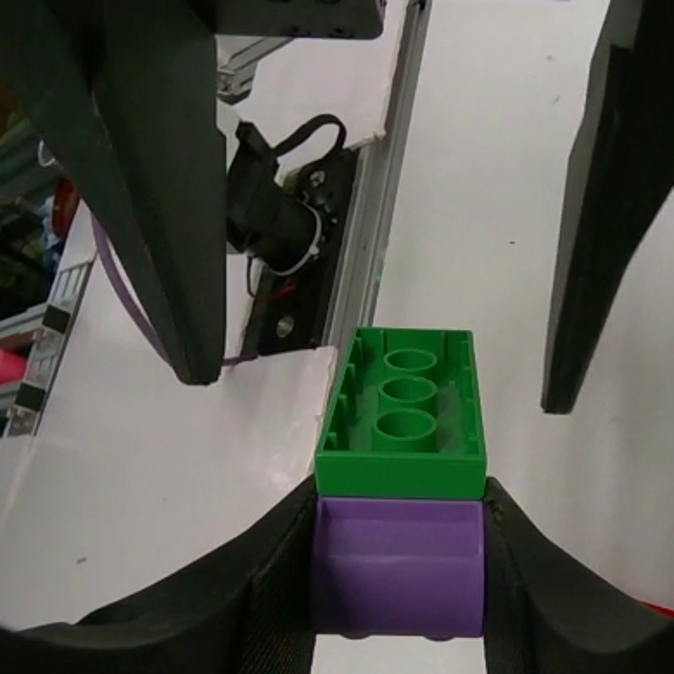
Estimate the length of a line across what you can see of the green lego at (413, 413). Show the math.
True size: about 3.1 cm
Edge pixels: (329, 411), (481, 416)
Size in pixels = sqrt((481 - 329)^2 + (416 - 411)^2) = 152 px
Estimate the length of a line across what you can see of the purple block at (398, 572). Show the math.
True size: about 2.4 cm
Edge pixels: (397, 633), (401, 500)
Size in pixels = sqrt((401 - 397)^2 + (633 - 500)^2) = 133 px
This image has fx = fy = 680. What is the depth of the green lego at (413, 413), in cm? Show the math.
Depth = focal length * true size / size in pixels = 680 * 3.1 / 152 = 13.9 cm
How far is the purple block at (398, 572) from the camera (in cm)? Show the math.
Depth = focal length * true size / size in pixels = 680 * 2.4 / 133 = 12.3 cm
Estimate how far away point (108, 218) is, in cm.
11.9
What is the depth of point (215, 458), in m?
0.59
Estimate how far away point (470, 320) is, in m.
0.47
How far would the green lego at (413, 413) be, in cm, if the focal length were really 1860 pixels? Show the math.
Depth = focal length * true size / size in pixels = 1860 * 3.1 / 152 = 37.9 cm
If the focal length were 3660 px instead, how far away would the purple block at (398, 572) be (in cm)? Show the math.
Depth = focal length * true size / size in pixels = 3660 * 2.4 / 133 = 66.0 cm
